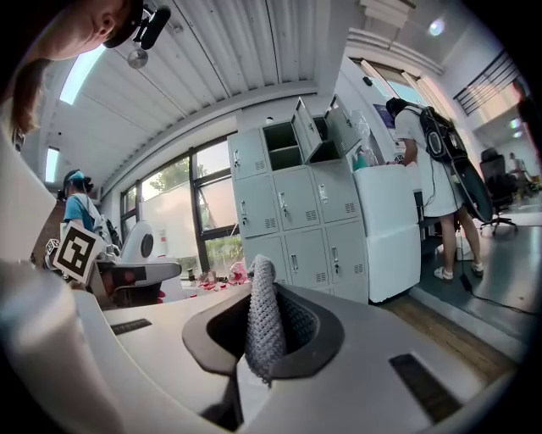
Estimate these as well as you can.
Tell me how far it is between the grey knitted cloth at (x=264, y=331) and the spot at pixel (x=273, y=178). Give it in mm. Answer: 947mm
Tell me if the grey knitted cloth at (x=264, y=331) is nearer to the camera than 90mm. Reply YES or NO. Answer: YES
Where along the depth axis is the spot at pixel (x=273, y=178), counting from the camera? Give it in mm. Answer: 929mm
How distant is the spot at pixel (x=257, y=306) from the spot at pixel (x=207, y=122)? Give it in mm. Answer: 2359mm
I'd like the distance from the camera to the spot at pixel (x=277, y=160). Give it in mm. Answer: 1079mm
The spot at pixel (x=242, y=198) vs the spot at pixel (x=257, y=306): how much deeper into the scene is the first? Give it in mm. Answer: 882mm
